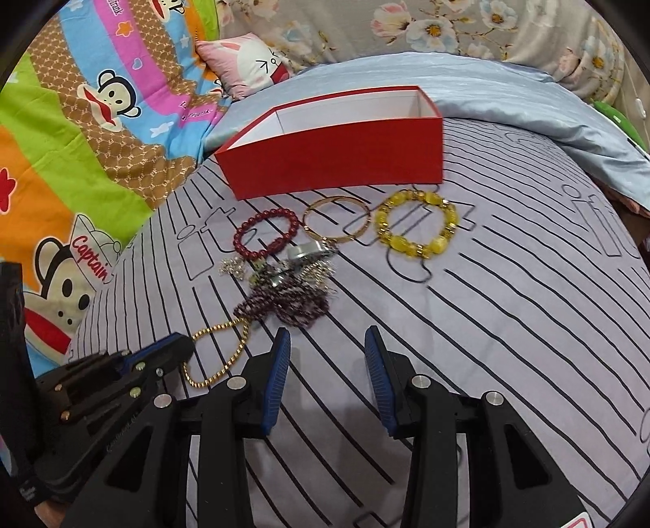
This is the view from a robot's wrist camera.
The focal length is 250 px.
<question>What's the distance from my viewpoint to the box @ (337, 150) (centimeters)?</question>
<answer>approx. 20.6 cm</answer>
<question>depth of the point at (415, 309) relative to the point at (471, 373), how much more
[centimeters]</question>
<answer>approx. 3.3 cm</answer>
<question>what depth is the point at (454, 271) at
[centimeters]</question>
<answer>approx. 15.0 cm</answer>
<question>Tell me the distance between the camera and the point at (484, 241). [centimeters]</question>
<answer>approx. 15.7 cm</answer>
<question>What's the distance to the point at (286, 147) from the camera position (centimeters)?</question>
<answer>approx. 21.1 cm</answer>
<question>what depth is the point at (189, 158) at
[centimeters]</question>
<answer>approx. 43.6 cm</answer>
